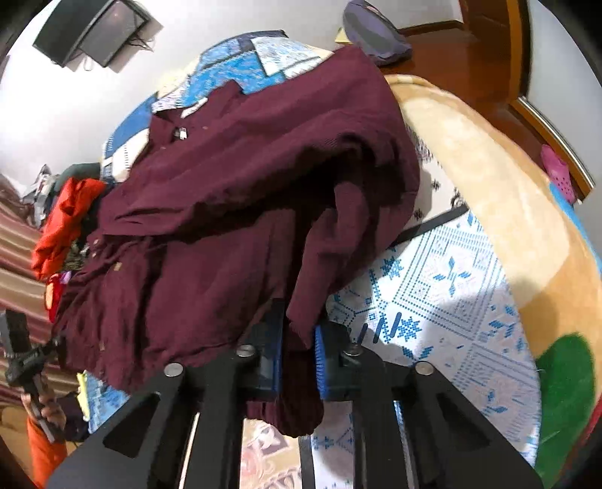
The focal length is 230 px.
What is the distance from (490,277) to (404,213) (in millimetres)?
66

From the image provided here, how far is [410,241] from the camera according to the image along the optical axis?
12.6 cm

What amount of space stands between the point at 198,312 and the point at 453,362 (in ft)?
0.496

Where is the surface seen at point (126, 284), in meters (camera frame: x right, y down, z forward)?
(-0.160, 0.033, 0.179)

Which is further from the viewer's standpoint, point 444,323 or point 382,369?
point 444,323

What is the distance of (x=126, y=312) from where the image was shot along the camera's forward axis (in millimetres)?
163

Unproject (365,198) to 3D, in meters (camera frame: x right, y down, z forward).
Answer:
(0.038, -0.028, 0.119)

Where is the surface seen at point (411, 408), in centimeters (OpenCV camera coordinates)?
(3.8, 5.1, 5.5)

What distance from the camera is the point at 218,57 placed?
0.421m

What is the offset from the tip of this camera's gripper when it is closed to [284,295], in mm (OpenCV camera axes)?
(-7, -11, 2)

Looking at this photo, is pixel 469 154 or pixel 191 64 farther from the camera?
pixel 191 64

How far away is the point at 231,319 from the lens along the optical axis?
0.133 meters

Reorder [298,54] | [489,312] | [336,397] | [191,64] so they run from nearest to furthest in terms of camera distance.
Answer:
[336,397] < [489,312] < [298,54] < [191,64]

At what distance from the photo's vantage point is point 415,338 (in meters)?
0.107

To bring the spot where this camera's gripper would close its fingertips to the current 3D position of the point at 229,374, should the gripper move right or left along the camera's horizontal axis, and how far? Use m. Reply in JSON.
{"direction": "left", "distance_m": 0.022}

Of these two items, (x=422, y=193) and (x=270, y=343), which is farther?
(x=422, y=193)

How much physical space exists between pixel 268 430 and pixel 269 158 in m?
0.171

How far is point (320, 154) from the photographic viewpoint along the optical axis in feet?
0.379

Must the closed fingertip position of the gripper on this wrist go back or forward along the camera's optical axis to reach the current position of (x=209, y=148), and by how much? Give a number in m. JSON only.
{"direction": "forward", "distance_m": 0.048}

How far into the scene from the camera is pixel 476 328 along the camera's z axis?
9.0 cm

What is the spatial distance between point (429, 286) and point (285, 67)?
0.453 m

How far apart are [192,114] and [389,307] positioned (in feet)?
1.398

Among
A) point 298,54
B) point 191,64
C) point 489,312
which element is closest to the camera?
point 489,312

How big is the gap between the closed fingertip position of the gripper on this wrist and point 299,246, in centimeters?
3.9

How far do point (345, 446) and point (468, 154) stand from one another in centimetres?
21.5

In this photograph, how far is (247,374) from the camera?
70 mm

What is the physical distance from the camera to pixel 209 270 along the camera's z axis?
0.153m
